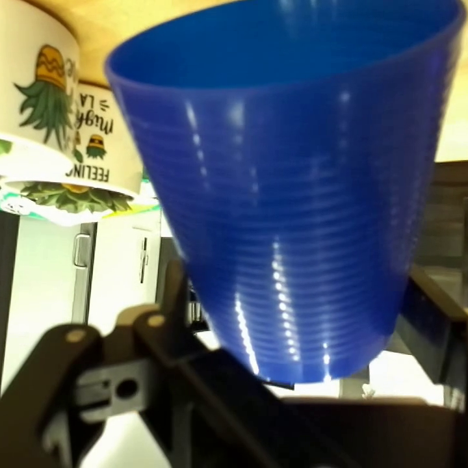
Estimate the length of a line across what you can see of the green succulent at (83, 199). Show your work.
Real span ≈ 6.2 cm
Opposite edges: (21, 193), (128, 204)
Span in pixels = √((128 - 21)² + (204 - 193)²) = 108 px
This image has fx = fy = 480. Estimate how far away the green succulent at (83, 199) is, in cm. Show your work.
Depth = focal length · real span / span in pixels = 480 · 6.2 / 108 = 27.6 cm
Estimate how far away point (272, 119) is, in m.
0.082
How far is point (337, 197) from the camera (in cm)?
9.5
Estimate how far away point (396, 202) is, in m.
0.103
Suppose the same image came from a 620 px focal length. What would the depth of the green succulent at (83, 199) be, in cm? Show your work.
Depth = focal length · real span / span in pixels = 620 · 6.2 / 108 = 35.6 cm
